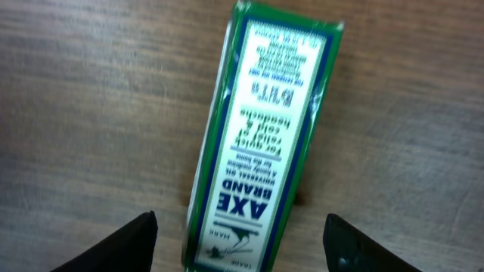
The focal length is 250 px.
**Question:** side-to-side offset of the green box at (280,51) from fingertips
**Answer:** right by 1.1 cm

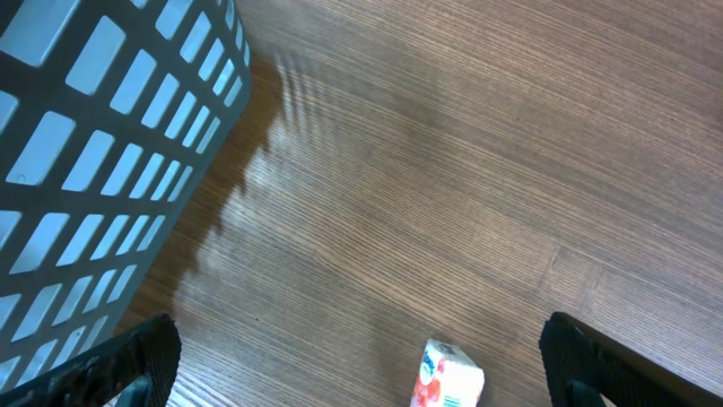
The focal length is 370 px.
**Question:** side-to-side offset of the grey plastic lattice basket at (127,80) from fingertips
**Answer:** left by 9.2 cm

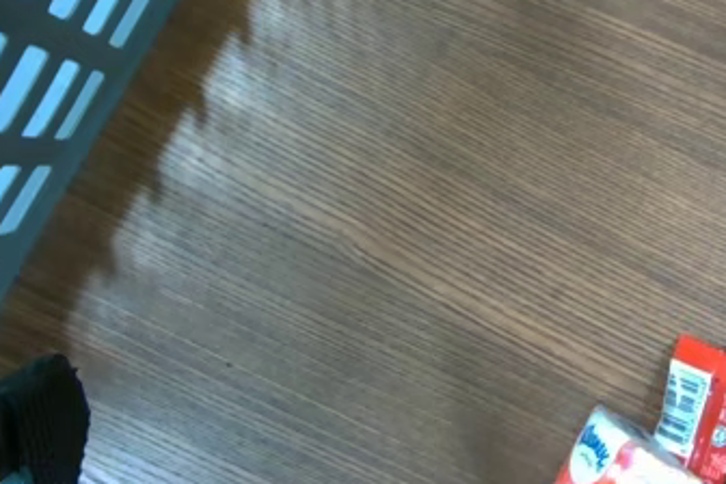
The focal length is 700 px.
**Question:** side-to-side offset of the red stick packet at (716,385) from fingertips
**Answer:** right by 10.9 cm

